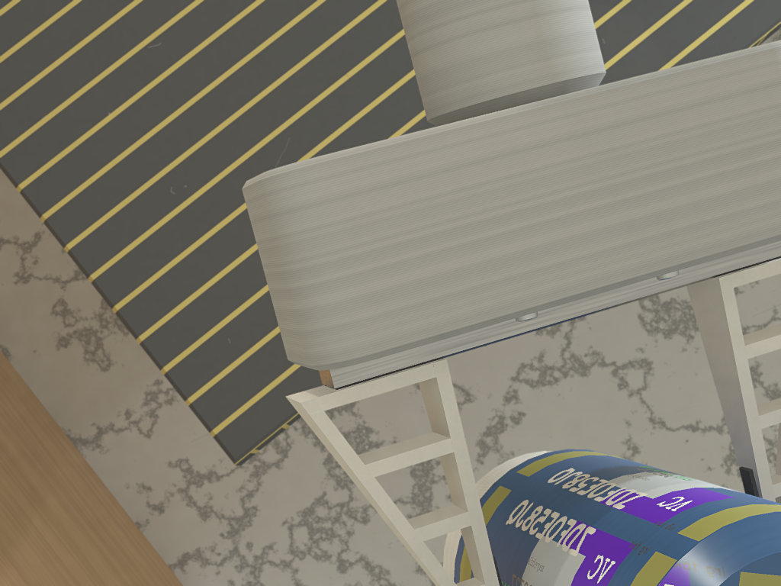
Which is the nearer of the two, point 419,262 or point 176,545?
point 419,262

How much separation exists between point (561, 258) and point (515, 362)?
1.129 metres

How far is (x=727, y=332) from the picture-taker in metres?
0.314

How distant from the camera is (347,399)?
28.9 cm

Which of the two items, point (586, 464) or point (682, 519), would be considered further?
point (586, 464)

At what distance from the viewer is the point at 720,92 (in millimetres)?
293

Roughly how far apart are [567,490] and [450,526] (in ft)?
0.114

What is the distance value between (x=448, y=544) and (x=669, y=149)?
13.3 cm

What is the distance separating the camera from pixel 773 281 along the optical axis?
1.416 m

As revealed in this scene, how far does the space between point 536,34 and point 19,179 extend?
392 millimetres

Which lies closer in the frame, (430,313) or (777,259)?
(430,313)

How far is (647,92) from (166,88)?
37.8 centimetres

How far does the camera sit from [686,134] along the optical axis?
0.956 ft

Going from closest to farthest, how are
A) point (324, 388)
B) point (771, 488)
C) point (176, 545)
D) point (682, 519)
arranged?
point (682, 519)
point (324, 388)
point (771, 488)
point (176, 545)

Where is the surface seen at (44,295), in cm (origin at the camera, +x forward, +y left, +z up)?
(141.7, 36.1, -0.3)

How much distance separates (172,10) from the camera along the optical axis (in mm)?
633

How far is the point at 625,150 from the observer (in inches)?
11.33

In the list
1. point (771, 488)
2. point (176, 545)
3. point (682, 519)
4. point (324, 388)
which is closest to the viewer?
point (682, 519)

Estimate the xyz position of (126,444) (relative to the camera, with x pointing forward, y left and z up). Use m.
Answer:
(1.397, 0.271, -0.156)

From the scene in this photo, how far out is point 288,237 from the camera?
0.276 metres

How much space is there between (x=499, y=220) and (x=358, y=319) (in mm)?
36

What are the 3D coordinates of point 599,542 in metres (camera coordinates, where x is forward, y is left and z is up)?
(0.283, -0.044, -0.052)

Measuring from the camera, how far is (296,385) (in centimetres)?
61.0
